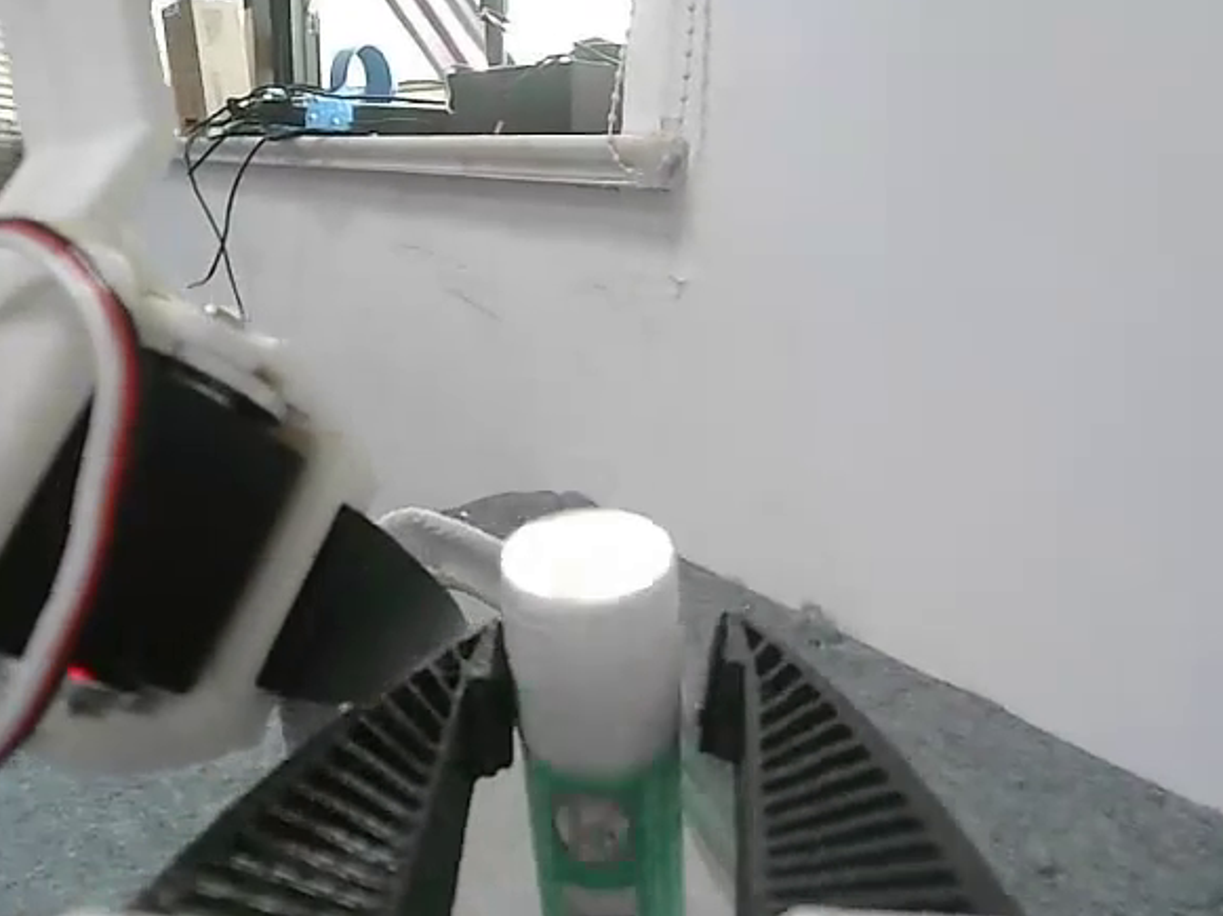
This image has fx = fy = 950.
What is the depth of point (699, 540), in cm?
67.8
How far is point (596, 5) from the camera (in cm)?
89.0
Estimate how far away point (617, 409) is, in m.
0.737
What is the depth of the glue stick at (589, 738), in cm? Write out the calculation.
Real span: about 2.0 cm
Endpoints: (522, 744), (678, 732)
Apparent span = sqrt((678 - 522)^2 + (744 - 732)^2) = 156 px
Depth = focal length * real span / apparent span = 950 * 2.0 / 156 = 12.2 cm
